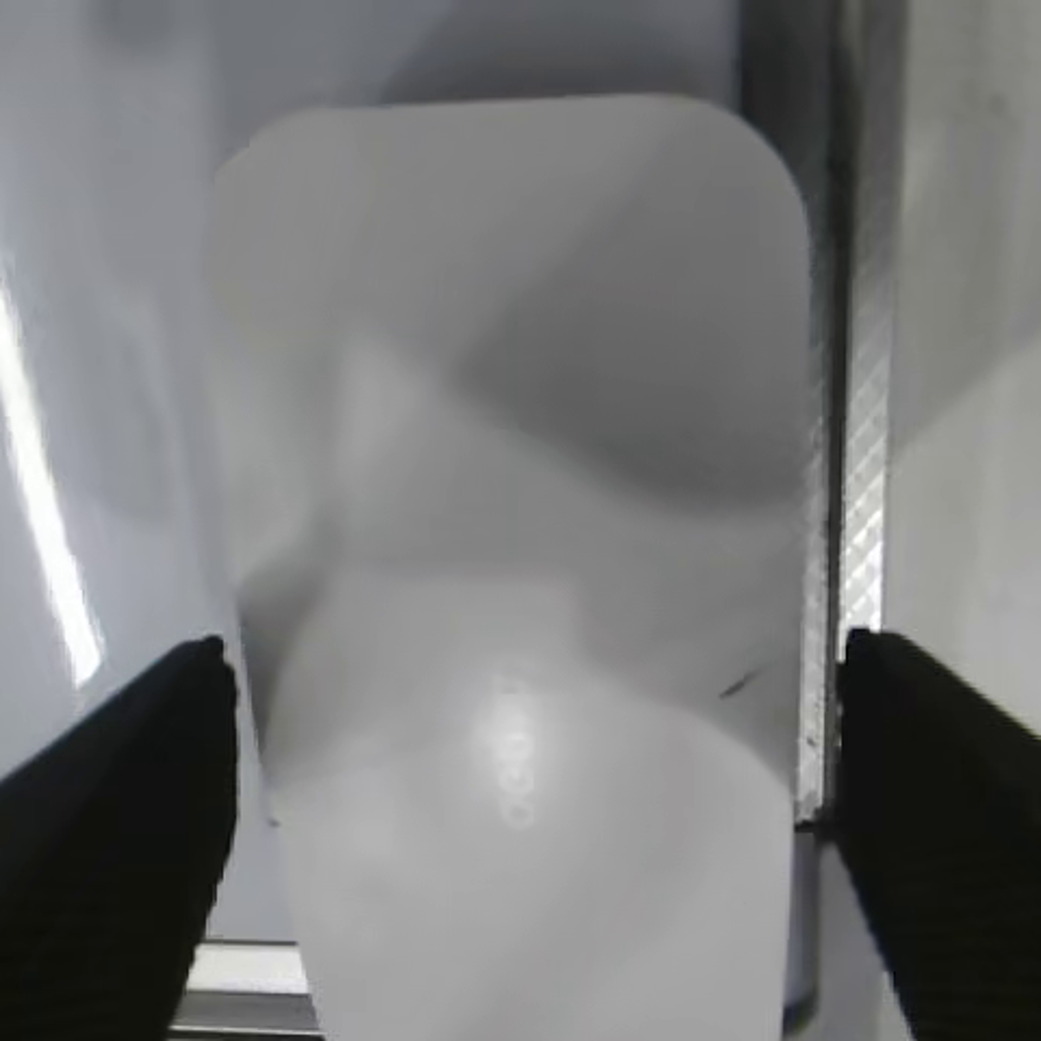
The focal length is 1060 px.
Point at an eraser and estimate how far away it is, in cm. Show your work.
Location: (517, 434)
Opposite edges: (233, 567), (803, 567)
Span in the image = 803 - 233 = 570 px
Actual span ~ 6.0 cm
Distance from the camera = focal length * actual span / span in the image = 1060 * 6.0 / 570 = 11.2 cm
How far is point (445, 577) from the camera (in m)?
0.11
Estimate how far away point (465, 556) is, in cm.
11.0
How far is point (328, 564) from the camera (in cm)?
11.3
